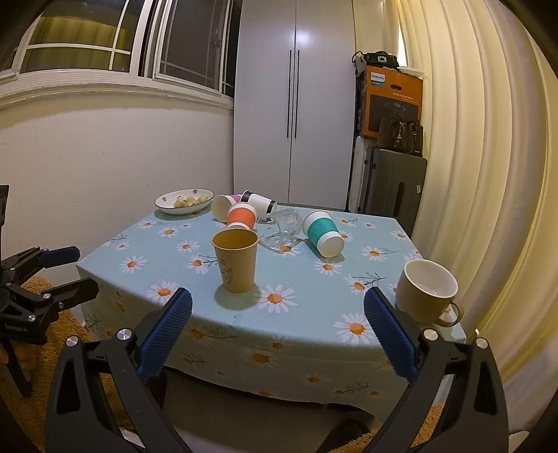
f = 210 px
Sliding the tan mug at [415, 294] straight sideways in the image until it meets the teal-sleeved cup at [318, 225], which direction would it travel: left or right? left
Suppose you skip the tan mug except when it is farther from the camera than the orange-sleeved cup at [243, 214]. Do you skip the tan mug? yes
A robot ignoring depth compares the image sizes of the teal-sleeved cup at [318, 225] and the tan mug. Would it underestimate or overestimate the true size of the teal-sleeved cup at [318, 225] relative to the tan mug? underestimate
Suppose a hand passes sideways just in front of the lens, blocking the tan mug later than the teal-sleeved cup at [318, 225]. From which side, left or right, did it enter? left
